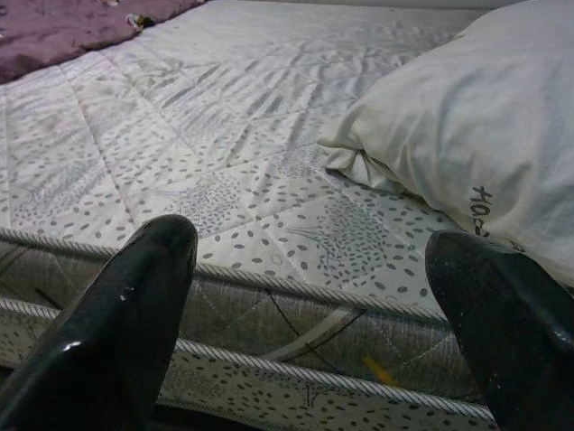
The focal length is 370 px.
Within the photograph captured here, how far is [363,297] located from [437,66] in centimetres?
21.4

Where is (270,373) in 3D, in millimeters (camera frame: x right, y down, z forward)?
(-14, 130, 301)

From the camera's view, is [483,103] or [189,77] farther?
[189,77]

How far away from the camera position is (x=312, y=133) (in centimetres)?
49.4

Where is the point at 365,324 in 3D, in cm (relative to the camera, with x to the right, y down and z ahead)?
(5.8, 8.2, 27.2)

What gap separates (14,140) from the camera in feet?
1.585

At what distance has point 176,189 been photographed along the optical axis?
0.386 m

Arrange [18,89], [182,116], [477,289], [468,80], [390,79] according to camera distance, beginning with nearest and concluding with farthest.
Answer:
[477,289]
[468,80]
[390,79]
[182,116]
[18,89]

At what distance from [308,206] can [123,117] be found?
1.117 ft

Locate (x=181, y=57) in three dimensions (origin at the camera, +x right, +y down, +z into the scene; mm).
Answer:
(-226, -339, 781)

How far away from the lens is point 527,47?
28.9cm

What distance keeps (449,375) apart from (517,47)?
0.264 meters

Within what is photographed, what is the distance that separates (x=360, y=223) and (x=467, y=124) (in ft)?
0.407

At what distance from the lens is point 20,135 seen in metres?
0.492

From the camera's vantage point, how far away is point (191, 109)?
0.555 metres

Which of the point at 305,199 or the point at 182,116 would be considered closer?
the point at 305,199

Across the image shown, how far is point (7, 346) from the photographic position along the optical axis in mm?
403

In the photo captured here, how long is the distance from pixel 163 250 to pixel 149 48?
2.979 ft

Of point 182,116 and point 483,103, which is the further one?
point 182,116

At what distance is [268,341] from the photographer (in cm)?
29.1

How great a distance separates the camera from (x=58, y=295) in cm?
32.4

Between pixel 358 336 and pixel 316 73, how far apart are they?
0.559m

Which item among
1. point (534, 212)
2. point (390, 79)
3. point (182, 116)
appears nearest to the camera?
point (534, 212)
